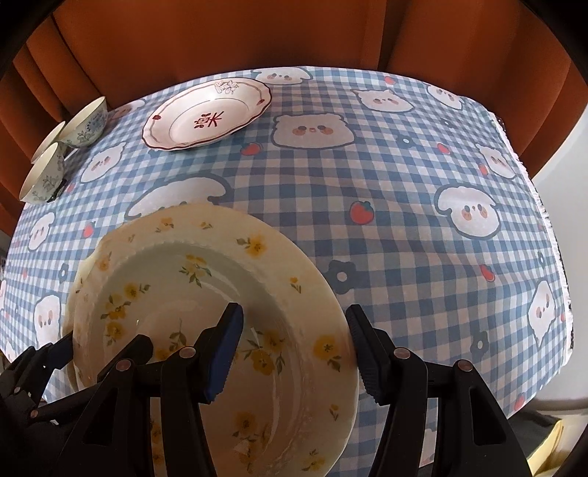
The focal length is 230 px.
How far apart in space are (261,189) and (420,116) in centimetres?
29.1

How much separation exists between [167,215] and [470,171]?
0.35m

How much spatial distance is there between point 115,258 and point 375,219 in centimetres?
20.8

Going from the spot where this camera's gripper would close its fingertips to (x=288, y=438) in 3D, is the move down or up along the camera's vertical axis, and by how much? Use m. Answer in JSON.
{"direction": "down", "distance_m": 0.049}

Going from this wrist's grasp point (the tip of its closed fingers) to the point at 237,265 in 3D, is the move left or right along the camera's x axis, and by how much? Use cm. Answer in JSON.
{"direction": "left", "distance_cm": 2.8}

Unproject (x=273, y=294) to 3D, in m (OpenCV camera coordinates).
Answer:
(-0.008, 0.019, 0.101)

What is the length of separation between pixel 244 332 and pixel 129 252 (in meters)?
0.09

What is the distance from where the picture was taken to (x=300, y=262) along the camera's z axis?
0.349 ft

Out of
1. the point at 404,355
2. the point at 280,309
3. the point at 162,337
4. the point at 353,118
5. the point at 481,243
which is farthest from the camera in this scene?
the point at 353,118

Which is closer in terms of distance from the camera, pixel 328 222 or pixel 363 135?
pixel 328 222

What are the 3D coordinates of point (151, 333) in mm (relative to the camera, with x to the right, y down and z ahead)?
(-94, 55, 123)

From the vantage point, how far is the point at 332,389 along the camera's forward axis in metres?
0.08

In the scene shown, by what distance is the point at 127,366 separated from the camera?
58 millimetres

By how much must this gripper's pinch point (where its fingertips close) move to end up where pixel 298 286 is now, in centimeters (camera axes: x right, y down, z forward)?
(0.2, -2.1, -2.8)

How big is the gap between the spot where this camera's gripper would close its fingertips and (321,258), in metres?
0.07

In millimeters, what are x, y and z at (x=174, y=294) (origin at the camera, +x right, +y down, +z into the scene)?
(-75, 27, 128)

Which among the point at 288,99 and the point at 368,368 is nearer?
the point at 368,368

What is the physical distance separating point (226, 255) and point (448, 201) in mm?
237

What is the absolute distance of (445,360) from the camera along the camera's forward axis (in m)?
0.14

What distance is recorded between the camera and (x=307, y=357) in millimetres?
88

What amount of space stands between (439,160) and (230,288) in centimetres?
28.9

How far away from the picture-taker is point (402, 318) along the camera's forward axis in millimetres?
161

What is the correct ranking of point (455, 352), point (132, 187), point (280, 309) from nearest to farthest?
point (280, 309) → point (455, 352) → point (132, 187)

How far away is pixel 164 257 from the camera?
0.12 metres

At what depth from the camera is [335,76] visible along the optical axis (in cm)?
30.8

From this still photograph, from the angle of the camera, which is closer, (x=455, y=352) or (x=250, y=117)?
(x=455, y=352)

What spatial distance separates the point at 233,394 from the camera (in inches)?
4.19
